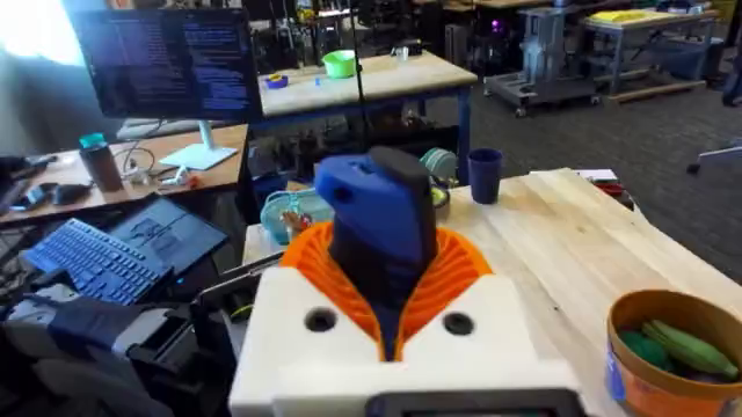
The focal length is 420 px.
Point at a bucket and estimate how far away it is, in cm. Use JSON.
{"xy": [339, 59], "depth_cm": 247.8}
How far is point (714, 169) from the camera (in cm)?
262.3
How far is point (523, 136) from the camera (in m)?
3.36
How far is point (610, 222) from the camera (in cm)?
83.7
